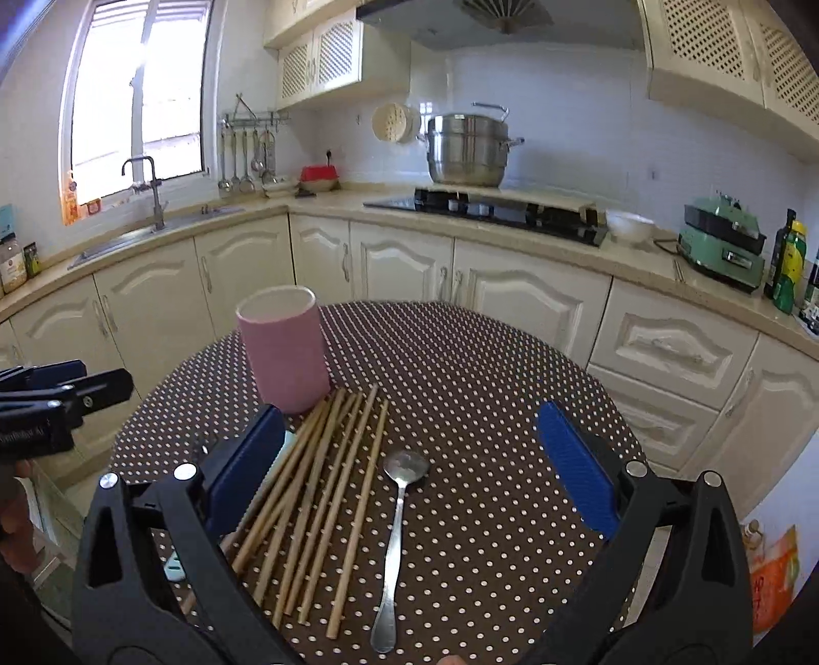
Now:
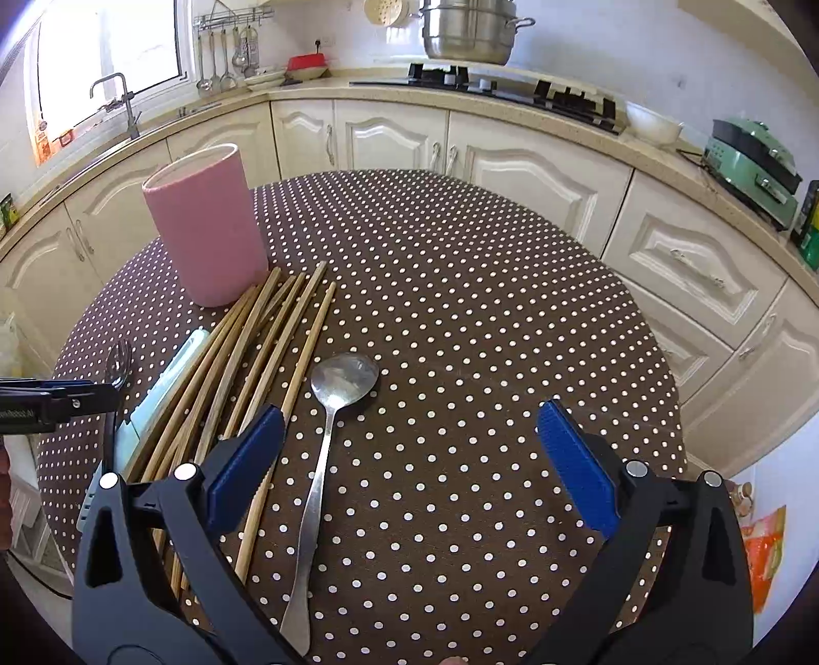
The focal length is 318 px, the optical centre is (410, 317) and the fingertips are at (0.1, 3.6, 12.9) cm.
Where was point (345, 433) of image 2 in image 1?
[410, 500]
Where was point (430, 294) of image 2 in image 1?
[457, 407]
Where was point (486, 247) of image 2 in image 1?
[494, 370]
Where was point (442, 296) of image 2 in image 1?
[465, 408]
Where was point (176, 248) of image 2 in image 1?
[265, 368]
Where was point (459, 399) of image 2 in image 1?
[484, 475]
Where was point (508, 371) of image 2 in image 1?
[515, 455]
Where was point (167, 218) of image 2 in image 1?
[258, 345]
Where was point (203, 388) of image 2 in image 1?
[299, 473]
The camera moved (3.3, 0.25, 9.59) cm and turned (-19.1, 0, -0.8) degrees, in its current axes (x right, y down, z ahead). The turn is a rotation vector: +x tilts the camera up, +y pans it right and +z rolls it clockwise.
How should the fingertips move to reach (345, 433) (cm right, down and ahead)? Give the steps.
Match in image 1: (410, 500)
Lens distortion: too large to triangulate
Depth ≈ 15.5 cm
Right of the camera ≈ -3.4 cm
Down from the camera ≈ 6.0 cm
Offset = (right, down, depth) − fingertips = (-3.4, 6.0, 15.5) − (0.1, 3.6, 12.9) = (-3.5, 2.4, 2.6) cm
Would closing now pinch that exact spot? no
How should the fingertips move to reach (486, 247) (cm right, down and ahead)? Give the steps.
Match in image 1: (494, 370)
Lens distortion: too large to triangulate
Depth ≈ 27.7 cm
Right of the camera ≈ 6.8 cm
Down from the camera ≈ -6.3 cm
Offset = (right, down, depth) − fingertips = (6.8, -6.3, 27.7) − (0.1, 3.6, 12.9) = (6.7, -9.9, 14.8) cm
Would closing now pinch that exact spot? no
